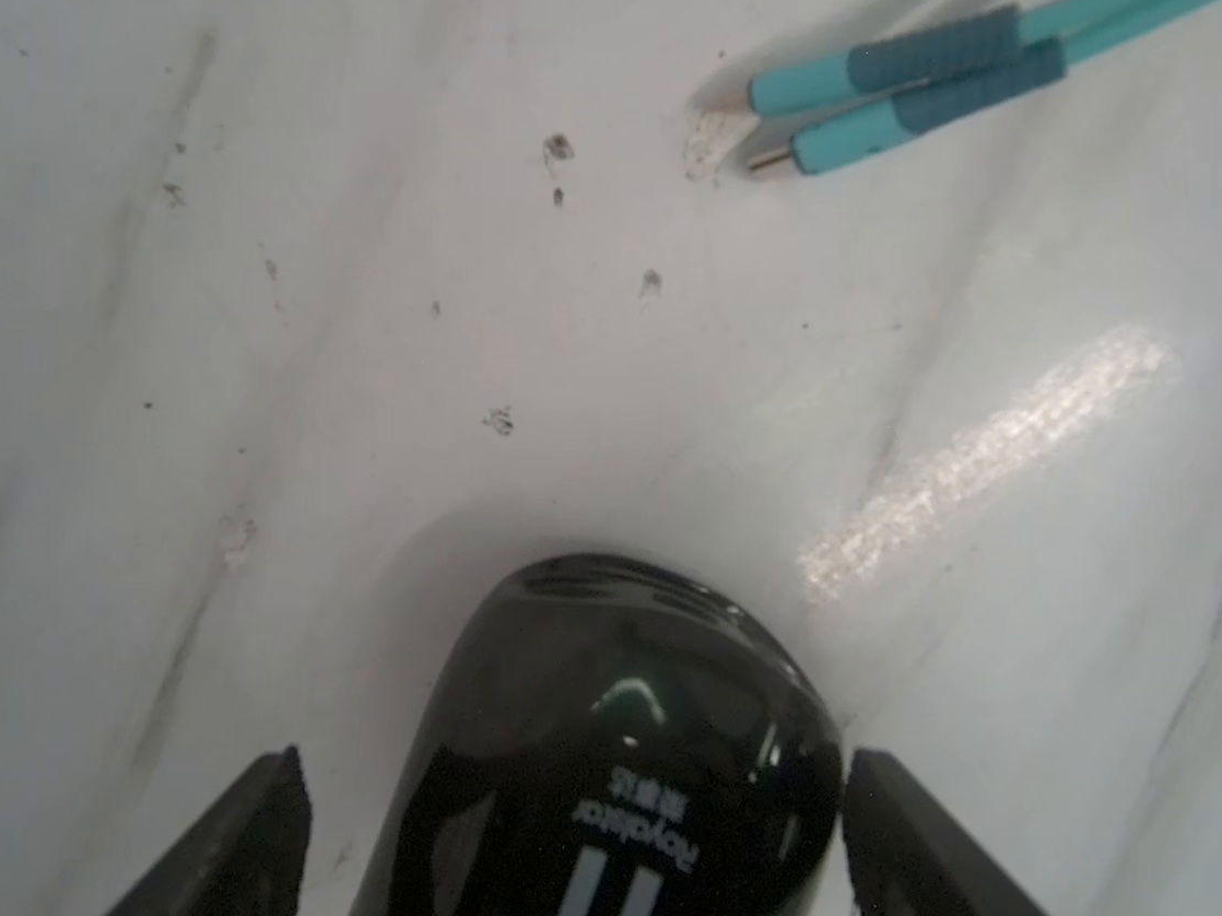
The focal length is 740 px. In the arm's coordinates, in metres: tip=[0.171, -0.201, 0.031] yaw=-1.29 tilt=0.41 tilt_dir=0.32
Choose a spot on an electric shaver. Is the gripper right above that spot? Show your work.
Electric shaver: at (595, 810)
Going straight down, the gripper lands at: (579, 798)
Gap right in the image ≈ 0.002 m
Gap up in the image ≈ 0.004 m
Image right, in the arm's axes = (cos(yaw), sin(yaw)) = (cos(-1.29), sin(-1.29)) = (0.277, -0.961)
Image up, in the arm's axes = (-sin(yaw), cos(yaw)) = (0.961, 0.277)
Move = gap right × image right + gap up × image up = 0.002 × (0.277, -0.961) + 0.004 × (0.961, 0.277) = (0.004, -0.001) m
Goal = tip + move = (0.171, -0.201) + (0.004, -0.001) = (0.175, -0.202) m
Distance to move = √(0.004² + (-0.001)²) = 0.004 m
Lined up (within 0.02 m)? 0.004 < 0.02, so yes
